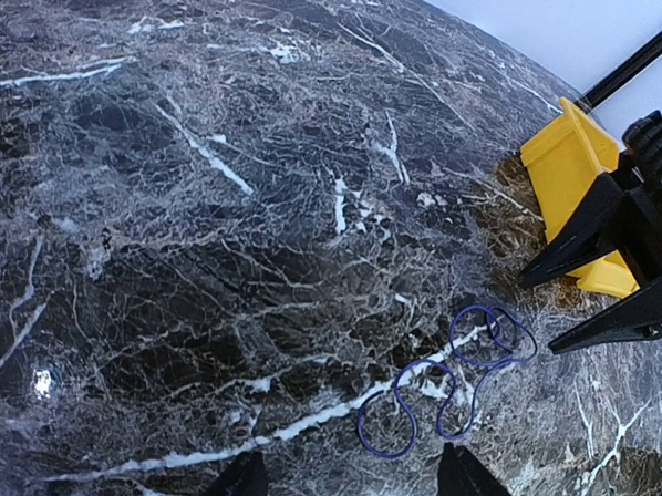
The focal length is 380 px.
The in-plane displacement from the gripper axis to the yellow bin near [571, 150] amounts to 0.203 meters right and 0.066 meters up.
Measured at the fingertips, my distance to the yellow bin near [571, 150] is 0.329 meters.
